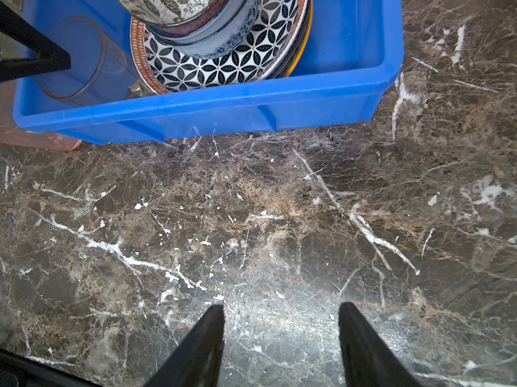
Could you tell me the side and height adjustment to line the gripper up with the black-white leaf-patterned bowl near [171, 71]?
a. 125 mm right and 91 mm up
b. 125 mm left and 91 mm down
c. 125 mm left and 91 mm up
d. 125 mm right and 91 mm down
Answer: c
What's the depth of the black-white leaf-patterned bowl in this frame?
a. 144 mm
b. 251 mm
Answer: b
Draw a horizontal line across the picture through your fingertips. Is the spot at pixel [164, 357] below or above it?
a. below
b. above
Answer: a
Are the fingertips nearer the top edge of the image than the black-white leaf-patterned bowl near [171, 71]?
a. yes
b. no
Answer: b
